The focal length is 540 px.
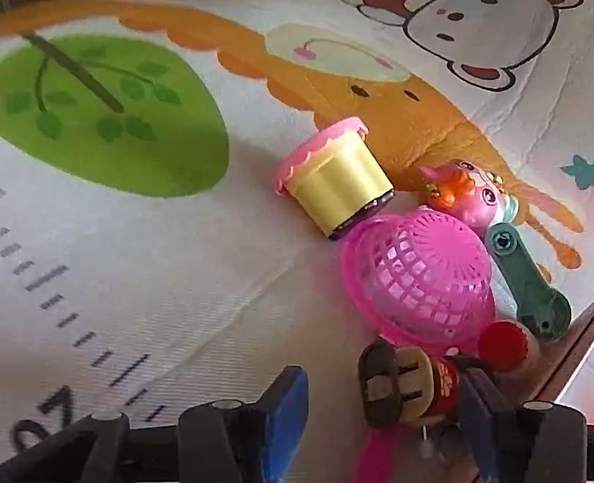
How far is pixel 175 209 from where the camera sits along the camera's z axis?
0.838ft

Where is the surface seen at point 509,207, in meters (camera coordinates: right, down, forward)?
(0.123, -0.020, 0.303)

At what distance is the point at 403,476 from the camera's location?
0.197 meters

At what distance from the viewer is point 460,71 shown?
541mm

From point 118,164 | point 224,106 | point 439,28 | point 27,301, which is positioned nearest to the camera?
point 27,301

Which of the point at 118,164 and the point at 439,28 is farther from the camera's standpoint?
the point at 439,28

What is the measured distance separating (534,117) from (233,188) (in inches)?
13.88

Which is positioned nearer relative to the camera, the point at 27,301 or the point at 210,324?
the point at 27,301

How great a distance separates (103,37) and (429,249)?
25.5cm

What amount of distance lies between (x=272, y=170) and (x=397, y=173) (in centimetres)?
8.2

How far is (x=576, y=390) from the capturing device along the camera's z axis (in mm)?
254

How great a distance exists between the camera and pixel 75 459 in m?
0.081

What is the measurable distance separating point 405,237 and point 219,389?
103 millimetres

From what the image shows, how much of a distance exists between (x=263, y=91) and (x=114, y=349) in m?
0.205

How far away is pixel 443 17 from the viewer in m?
0.607

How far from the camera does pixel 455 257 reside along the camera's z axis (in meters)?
0.233

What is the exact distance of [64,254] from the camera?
0.216 meters

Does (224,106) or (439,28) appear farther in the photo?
(439,28)

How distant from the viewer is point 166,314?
0.216 m

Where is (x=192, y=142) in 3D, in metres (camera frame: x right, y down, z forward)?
(-0.057, -0.053, 0.291)

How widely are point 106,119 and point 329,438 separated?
198 millimetres

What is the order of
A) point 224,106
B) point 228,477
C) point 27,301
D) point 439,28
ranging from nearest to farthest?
point 228,477
point 27,301
point 224,106
point 439,28

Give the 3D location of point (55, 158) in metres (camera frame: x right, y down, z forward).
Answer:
(-0.119, -0.040, 0.248)
